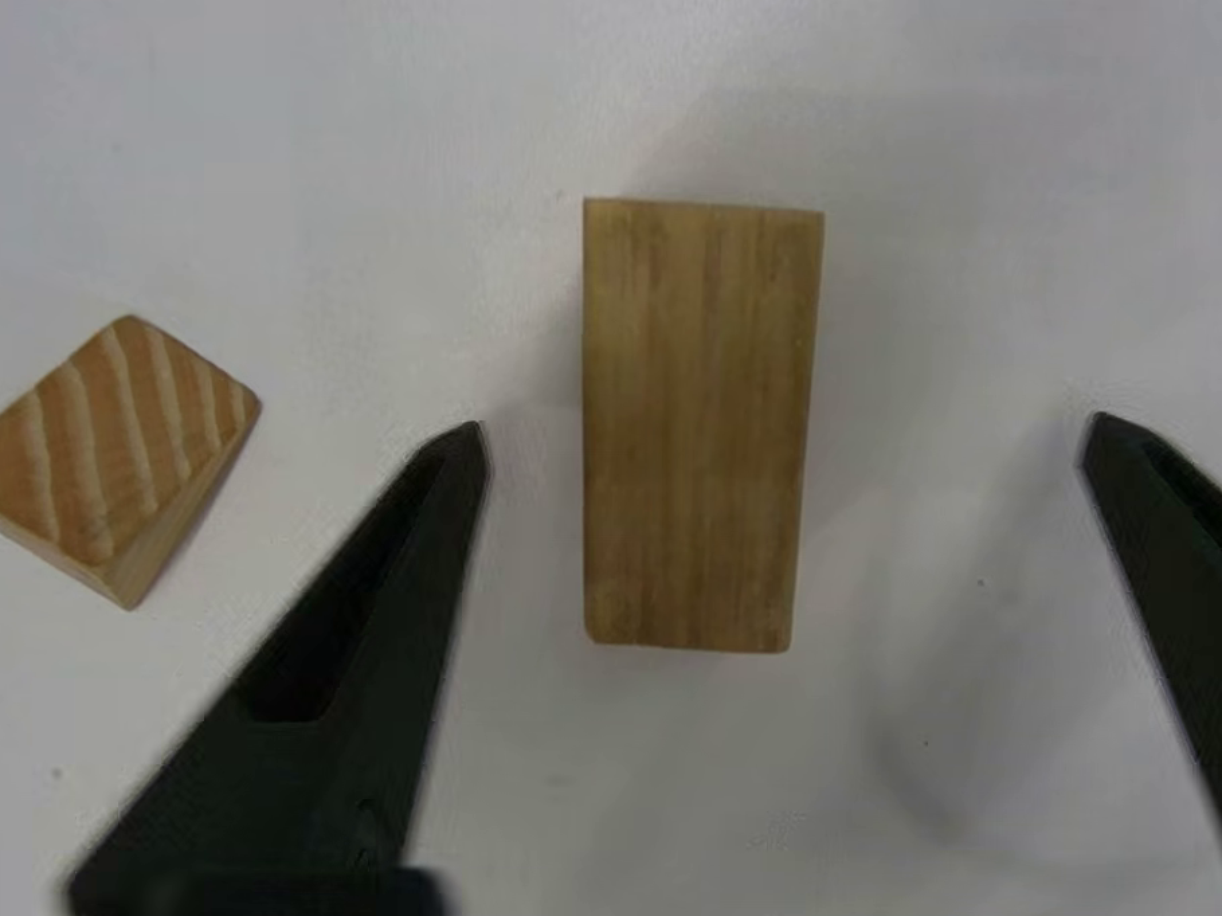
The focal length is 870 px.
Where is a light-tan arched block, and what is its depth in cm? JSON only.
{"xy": [700, 421], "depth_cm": 11.2}
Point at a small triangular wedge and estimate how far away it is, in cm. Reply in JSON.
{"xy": [104, 453], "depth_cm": 12.7}
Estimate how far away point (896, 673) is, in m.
0.16
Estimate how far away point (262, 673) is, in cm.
7.9
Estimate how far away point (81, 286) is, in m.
0.13
